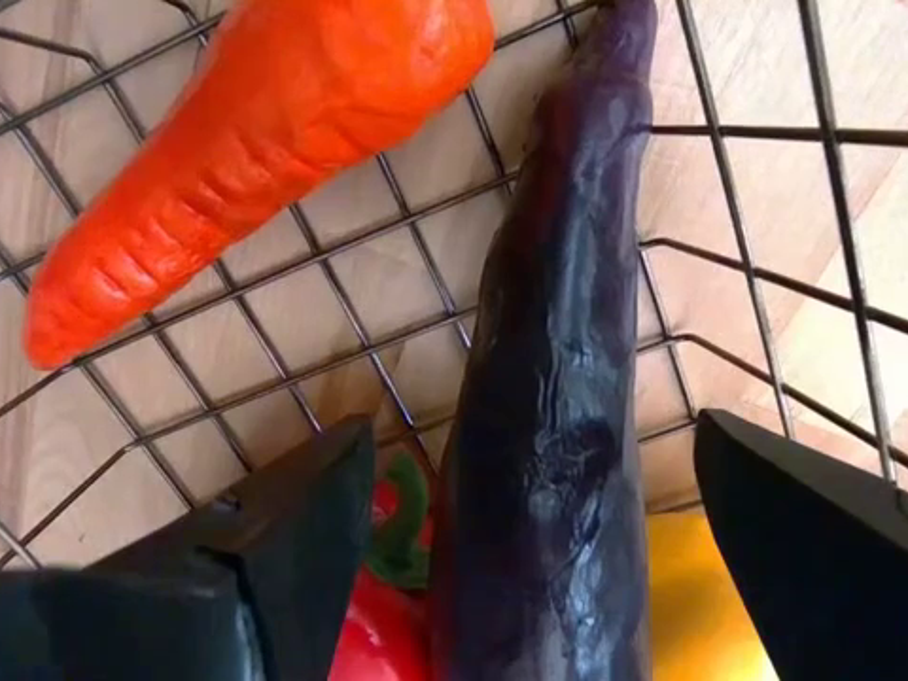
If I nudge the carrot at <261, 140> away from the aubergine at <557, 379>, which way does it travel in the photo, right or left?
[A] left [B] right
[A] left
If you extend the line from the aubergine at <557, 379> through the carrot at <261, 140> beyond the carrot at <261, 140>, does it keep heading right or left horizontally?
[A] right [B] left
[B] left
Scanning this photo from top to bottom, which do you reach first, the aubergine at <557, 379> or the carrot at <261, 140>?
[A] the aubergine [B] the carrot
[B] the carrot
